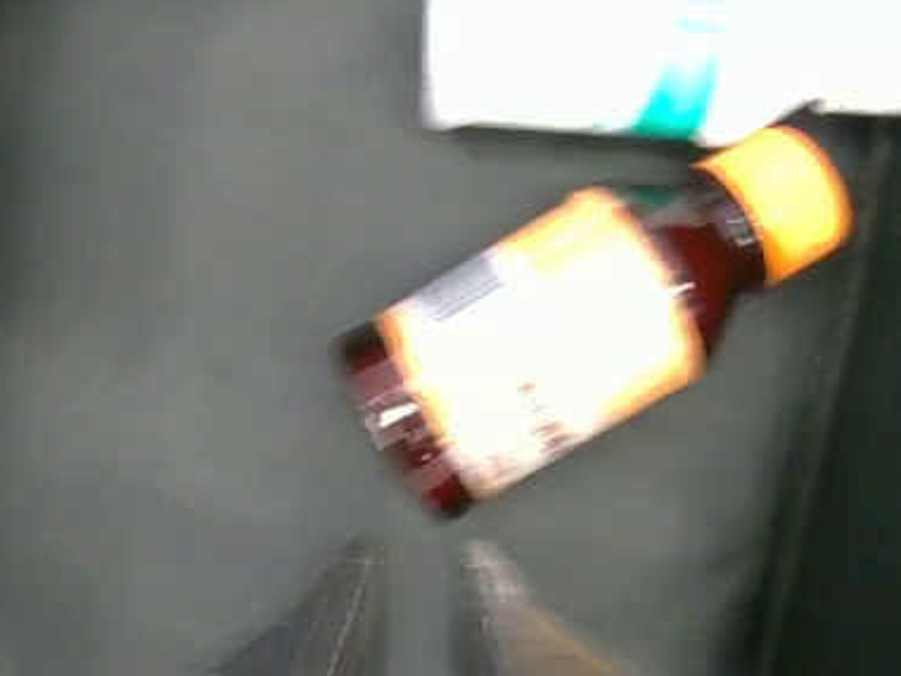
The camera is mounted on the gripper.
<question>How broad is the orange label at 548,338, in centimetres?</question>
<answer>Probably around 5.1 cm.</answer>
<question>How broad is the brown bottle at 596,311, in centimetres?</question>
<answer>Probably around 4.2 cm.</answer>
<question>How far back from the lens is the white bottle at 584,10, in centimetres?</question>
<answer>That's 16.8 cm.</answer>
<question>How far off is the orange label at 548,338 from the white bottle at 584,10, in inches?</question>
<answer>Estimated: 2.3 in.</answer>
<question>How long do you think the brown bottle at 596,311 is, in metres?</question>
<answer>My estimate is 0.099 m.</answer>
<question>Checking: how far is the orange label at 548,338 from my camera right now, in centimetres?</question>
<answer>17.1 cm from the camera.</answer>
